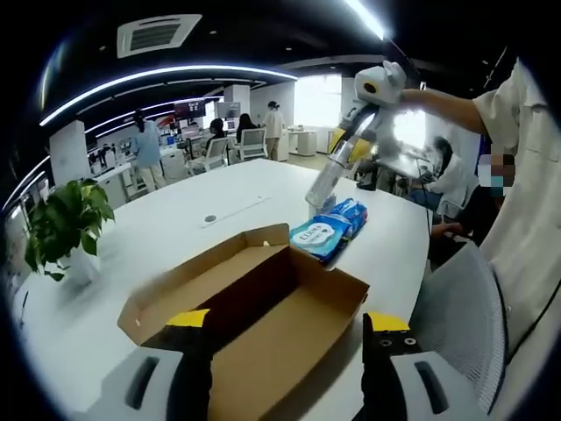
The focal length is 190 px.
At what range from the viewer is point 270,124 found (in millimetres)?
3131

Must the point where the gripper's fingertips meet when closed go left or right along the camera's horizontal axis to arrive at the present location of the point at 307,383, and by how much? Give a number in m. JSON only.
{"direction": "right", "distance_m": 0.028}

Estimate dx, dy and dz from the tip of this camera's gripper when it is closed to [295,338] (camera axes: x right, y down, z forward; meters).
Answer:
(0.013, 0.123, 0.129)

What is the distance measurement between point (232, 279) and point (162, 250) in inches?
12.52

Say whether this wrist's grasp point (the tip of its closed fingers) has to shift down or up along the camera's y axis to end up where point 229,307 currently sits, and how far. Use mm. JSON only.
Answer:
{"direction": "down", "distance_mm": 67}

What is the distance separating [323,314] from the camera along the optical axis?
0.29 metres

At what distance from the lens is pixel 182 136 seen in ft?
8.07

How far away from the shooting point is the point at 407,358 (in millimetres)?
51

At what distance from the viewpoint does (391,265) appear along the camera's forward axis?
15.48 inches

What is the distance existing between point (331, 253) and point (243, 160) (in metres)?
2.88

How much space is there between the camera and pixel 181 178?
2549 millimetres

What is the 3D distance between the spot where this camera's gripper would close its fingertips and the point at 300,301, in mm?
211

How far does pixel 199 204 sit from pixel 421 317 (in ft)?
2.54

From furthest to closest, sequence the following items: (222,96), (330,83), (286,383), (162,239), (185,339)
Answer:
(222,96), (330,83), (162,239), (286,383), (185,339)

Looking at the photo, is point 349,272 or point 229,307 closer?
point 229,307

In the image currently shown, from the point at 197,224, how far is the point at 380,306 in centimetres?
54.3

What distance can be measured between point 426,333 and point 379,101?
418mm

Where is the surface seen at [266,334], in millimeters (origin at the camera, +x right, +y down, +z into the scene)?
(-37, 170, 260)

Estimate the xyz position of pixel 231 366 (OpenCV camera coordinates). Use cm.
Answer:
(-8.5, 20.4, 20.7)

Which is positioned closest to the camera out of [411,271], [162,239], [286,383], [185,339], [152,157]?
[185,339]

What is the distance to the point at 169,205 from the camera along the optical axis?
2.144ft

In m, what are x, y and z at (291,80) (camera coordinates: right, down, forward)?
(0.066, -4.244, 4.056)

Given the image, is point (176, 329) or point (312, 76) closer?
point (176, 329)

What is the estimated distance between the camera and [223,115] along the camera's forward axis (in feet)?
9.46

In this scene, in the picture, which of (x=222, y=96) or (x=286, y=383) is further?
(x=222, y=96)

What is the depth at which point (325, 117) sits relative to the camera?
410.9cm

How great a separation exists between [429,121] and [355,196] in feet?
11.85
